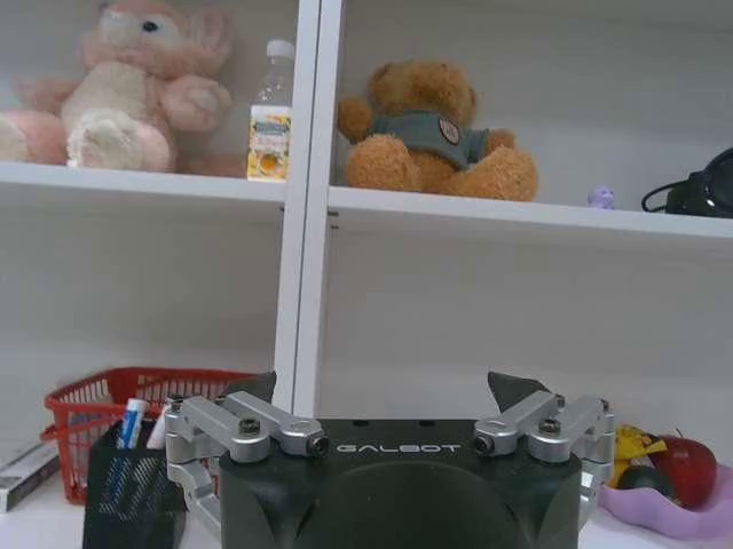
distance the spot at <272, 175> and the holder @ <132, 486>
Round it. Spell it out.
Thirty centimetres.
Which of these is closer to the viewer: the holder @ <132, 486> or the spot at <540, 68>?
The holder @ <132, 486>.
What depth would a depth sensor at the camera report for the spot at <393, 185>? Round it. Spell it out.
Forty-two centimetres.
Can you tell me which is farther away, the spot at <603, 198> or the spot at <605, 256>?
The spot at <605, 256>.
